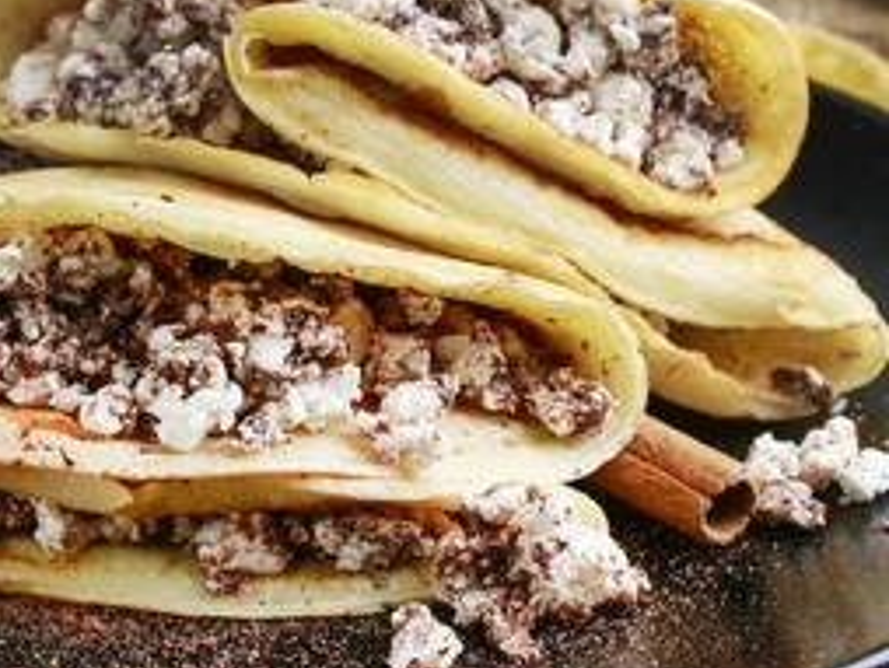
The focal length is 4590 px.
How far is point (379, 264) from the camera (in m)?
0.599
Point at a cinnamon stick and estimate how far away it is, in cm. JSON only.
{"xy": [680, 484], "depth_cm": 59.7}
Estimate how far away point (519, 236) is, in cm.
61.6
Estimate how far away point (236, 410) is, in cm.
59.4
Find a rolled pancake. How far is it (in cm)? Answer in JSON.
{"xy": [152, 466], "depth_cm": 58.7}
